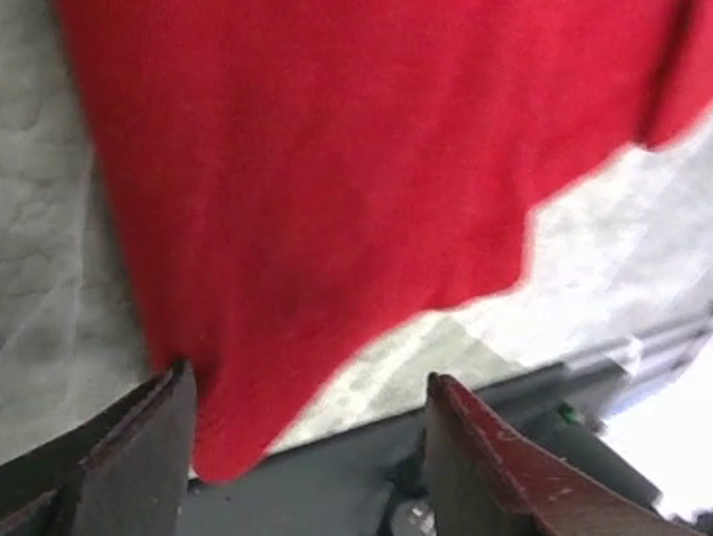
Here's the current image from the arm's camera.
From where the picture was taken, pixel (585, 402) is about 401 millimeters away.
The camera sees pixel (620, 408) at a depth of 522 millimeters.
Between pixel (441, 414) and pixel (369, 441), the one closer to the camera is pixel (441, 414).
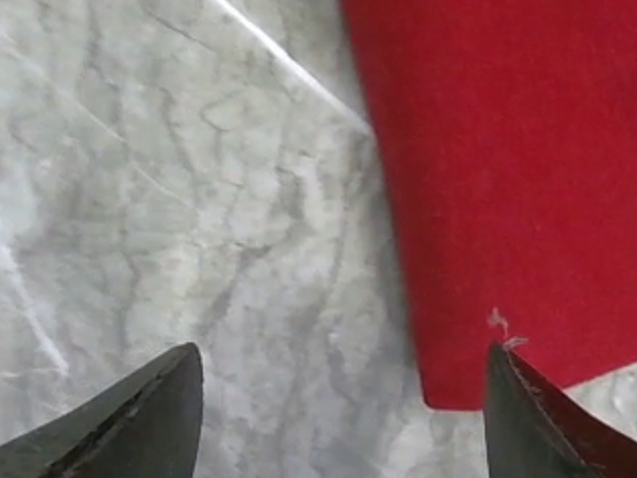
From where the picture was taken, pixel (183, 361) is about 138 millimeters away.
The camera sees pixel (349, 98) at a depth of 173 millimeters.
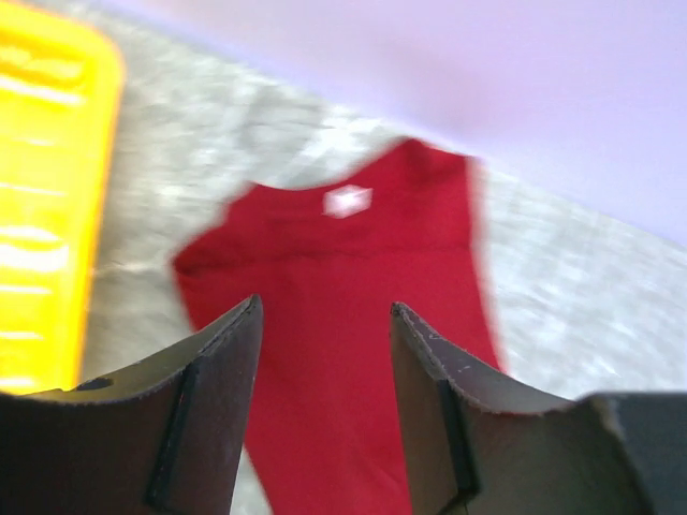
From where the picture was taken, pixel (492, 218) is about 440 millimeters away.
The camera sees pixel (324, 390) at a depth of 331 millimeters.
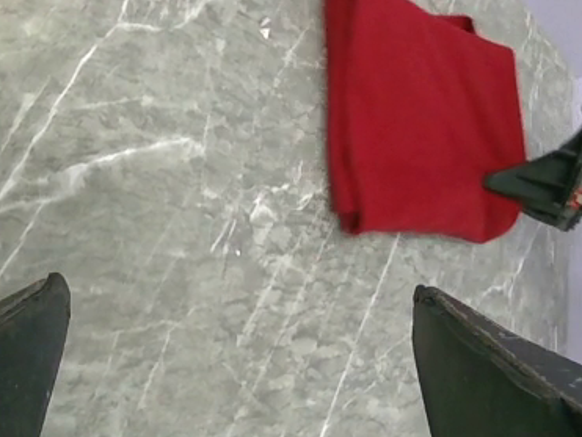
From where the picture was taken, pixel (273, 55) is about 440 millimeters away.
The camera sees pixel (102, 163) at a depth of 331 millimeters.
